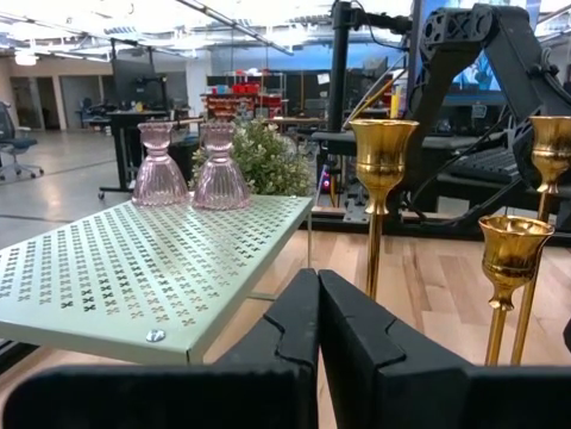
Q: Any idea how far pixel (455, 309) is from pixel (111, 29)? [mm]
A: Straight line: 4914 millimetres.
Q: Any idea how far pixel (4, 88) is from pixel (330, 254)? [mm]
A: Straight line: 5649 millimetres.
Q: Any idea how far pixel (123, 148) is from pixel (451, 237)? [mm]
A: Straight line: 3739 millimetres.
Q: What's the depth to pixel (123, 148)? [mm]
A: Estimated at 3836 millimetres.
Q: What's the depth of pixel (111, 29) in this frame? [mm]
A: 4302 millimetres.
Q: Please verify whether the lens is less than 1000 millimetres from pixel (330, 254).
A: Yes.
